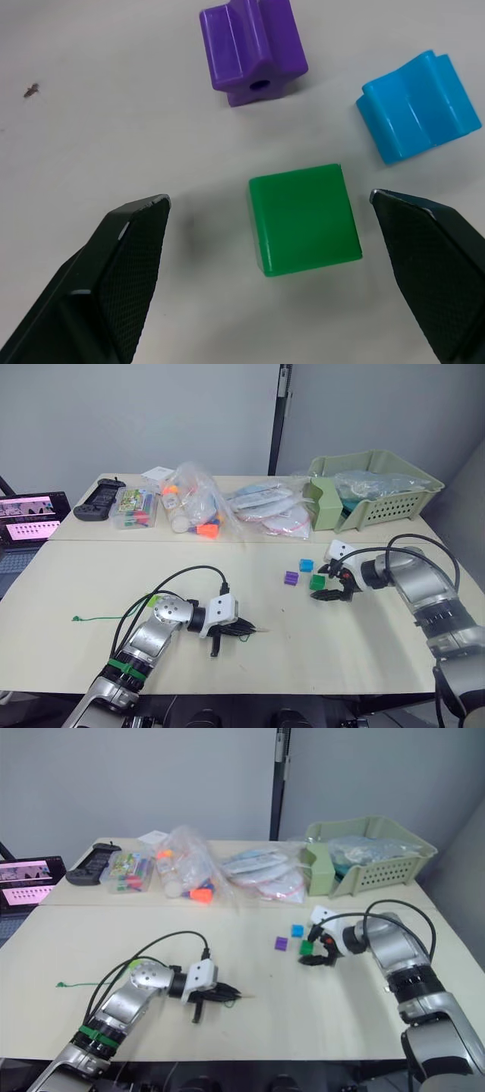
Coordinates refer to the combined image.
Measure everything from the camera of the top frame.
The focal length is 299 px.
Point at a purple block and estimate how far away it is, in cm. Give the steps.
Location: (254, 49)
Endpoints: (207, 58), (300, 39)
Span in the image = √((300 − 207)² + (58 − 39)²) = 95 px
Real span ≈ 3.1 cm
Distance = focal length × real span / span in the image = 299 × 3.1 / 95 = 9.8 cm
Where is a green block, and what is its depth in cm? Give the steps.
Location: (304, 218)
Endpoints: (292, 170), (312, 269)
Span in the image = √((312 − 292)² + (269 − 170)²) = 101 px
Real span ≈ 3.0 cm
Distance = focal length × real span / span in the image = 299 × 3.0 / 101 = 8.9 cm
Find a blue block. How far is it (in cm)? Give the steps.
Location: (417, 105)
Endpoints: (397, 69), (435, 146)
Span in the image = √((435 − 397)² + (146 − 69)²) = 86 px
Real span ≈ 2.9 cm
Distance = focal length × real span / span in the image = 299 × 2.9 / 86 = 10.1 cm
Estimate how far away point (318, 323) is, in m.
0.102
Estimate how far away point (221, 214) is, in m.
0.114
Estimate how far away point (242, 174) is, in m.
0.118
